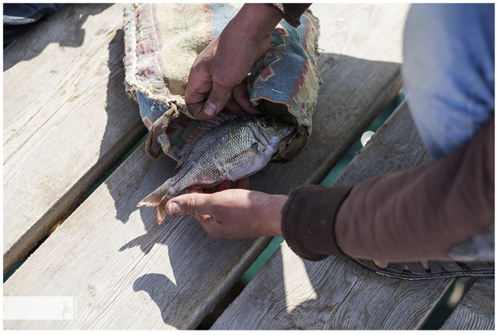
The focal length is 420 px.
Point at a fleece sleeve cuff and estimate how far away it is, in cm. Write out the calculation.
Pixel: (312, 220)
Edge pixels: (308, 259), (317, 185)
Span in pixels = sqrt((317 - 308)^2 + (259 - 185)^2) = 75 px
Actual span ≈ 9.2 cm
Distance from the camera = focal length * actual span / span in pixels = 420 * 9.2 / 75 = 51.5 cm
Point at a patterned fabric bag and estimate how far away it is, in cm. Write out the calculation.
Pixel: (177, 53)
Edge pixels: (125, 57), (319, 84)
Span in pixels = sqrt((319 - 125)^2 + (84 - 57)^2) = 196 px
Actual span ≈ 34.3 cm
Distance from the camera = focal length * actual span / span in pixels = 420 * 34.3 / 196 = 73.5 cm
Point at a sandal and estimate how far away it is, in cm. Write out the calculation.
Pixel: (432, 271)
Edge pixels: (352, 258), (494, 270)
Span in pixels = sqrt((494 - 352)^2 + (270 - 258)^2) = 143 px
Actual span ≈ 22.4 cm
Distance from the camera = focal length * actual span / span in pixels = 420 * 22.4 / 143 = 65.8 cm
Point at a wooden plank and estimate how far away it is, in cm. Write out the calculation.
Pixel: (181, 250)
Edge pixels: (4, 327), (397, 66)
Span in pixels = sqrt((397 - 4)^2 + (327 - 66)^2) = 472 px
Actual span ≈ 79.4 cm
Distance from the camera = focal length * actual span / span in pixels = 420 * 79.4 / 472 = 70.7 cm
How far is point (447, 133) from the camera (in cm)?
45.0
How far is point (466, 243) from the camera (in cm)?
42.0
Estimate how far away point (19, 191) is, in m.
0.734
